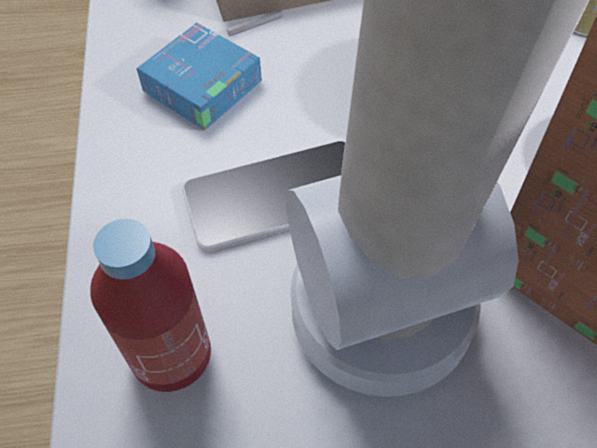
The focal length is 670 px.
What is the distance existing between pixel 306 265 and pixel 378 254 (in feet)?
0.260

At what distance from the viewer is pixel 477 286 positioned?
38.3cm

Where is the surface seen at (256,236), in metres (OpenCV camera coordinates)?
(-0.032, 0.010, 0.522)

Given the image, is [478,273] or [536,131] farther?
[536,131]

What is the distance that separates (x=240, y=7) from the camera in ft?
2.163

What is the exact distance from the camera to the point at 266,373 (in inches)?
18.30

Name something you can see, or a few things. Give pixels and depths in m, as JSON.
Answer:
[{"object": "box", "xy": [200, 75], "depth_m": 0.586}, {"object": "bottle", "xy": [149, 306], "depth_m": 0.368}, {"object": "phone", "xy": [255, 195], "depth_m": 0.540}]

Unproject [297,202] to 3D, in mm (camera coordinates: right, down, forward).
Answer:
(-1, -13, 388)

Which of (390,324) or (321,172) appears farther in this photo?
(321,172)

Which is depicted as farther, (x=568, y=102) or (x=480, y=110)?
(x=568, y=102)

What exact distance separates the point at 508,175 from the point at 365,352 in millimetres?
219

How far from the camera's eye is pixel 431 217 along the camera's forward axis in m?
0.306

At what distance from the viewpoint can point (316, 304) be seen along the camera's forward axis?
42.3 cm

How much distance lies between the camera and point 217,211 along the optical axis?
0.532 metres

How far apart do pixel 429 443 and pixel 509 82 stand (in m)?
0.285

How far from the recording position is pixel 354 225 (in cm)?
34.5

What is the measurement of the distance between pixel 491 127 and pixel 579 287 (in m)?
0.241

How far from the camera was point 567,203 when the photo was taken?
0.403 meters
